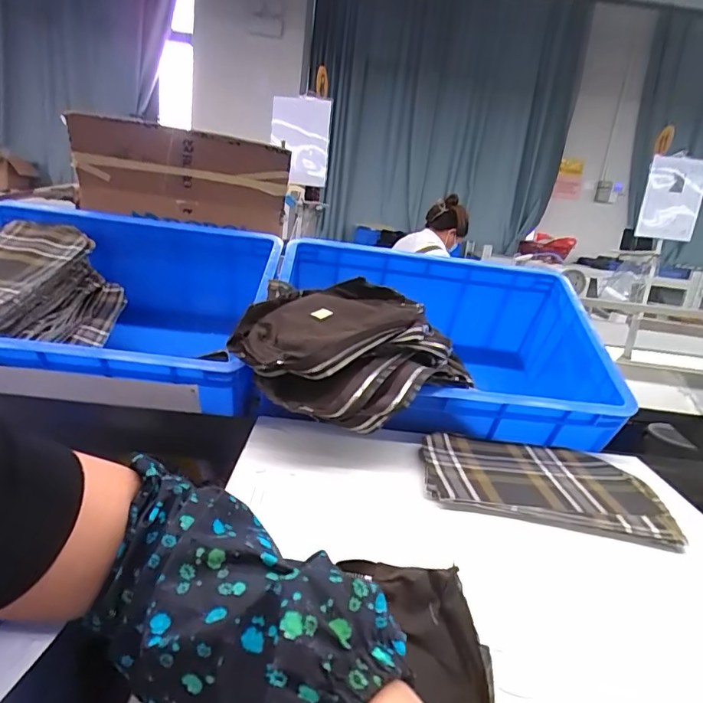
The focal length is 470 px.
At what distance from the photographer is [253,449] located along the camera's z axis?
0.563m

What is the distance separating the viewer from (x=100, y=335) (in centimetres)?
73.5

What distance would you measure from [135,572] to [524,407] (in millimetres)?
513

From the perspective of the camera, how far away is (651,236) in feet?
5.996

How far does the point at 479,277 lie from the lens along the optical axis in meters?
0.887

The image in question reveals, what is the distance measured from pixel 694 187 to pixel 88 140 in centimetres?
213.1

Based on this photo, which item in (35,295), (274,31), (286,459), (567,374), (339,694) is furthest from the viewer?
(274,31)

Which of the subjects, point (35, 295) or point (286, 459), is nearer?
point (286, 459)

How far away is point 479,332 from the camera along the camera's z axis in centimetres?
97.3

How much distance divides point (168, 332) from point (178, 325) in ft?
0.075

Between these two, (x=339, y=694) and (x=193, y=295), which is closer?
(x=339, y=694)

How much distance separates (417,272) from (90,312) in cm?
55.6

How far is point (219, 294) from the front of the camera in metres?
0.873

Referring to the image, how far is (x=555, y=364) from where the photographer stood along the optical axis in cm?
87.1

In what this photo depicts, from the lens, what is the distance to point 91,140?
2.717 feet

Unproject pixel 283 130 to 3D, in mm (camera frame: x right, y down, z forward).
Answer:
(-263, -859, 1846)

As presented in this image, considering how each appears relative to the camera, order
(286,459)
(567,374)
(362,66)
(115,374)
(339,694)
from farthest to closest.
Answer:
(362,66) → (567,374) → (115,374) → (286,459) → (339,694)

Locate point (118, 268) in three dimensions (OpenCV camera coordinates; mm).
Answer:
(-427, -152, 869)

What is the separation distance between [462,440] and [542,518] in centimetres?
14.4

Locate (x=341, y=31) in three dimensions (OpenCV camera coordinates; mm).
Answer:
(-48, -1599, 2369)

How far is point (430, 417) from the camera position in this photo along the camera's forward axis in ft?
2.142

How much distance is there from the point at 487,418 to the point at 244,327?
349 mm

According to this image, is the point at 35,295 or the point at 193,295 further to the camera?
the point at 193,295
